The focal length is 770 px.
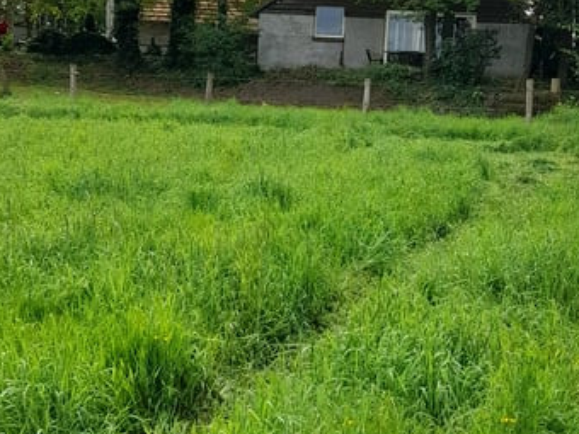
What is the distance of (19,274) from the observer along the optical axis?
478 cm

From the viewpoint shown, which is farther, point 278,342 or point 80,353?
point 278,342

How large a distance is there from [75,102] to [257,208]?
38.8 feet

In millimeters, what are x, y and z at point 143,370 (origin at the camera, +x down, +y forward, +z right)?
(711, 3572, -670)

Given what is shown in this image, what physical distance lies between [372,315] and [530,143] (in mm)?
11020

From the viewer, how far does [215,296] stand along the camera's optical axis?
179 inches

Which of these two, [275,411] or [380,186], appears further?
[380,186]

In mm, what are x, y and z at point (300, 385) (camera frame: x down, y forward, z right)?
(754, 3404, 52)

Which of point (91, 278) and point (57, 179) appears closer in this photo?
point (91, 278)

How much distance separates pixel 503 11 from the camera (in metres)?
29.2

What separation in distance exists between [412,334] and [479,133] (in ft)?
40.8

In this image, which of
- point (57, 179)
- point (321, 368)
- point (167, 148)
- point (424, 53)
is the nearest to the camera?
point (321, 368)

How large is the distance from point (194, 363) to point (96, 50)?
1224 inches

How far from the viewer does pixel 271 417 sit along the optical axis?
10.0 ft

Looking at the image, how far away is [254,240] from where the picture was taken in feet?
18.5

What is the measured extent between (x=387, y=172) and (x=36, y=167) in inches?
161

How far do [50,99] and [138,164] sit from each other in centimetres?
1056

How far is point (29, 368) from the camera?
10.9ft

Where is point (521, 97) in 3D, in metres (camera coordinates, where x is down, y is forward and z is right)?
(-3.95, 25.26, 7.73)

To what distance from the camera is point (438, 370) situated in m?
3.64

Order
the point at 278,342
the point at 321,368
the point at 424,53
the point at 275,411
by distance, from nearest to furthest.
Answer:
1. the point at 275,411
2. the point at 321,368
3. the point at 278,342
4. the point at 424,53

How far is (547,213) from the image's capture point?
7321mm

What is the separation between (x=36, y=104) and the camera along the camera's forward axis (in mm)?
17323
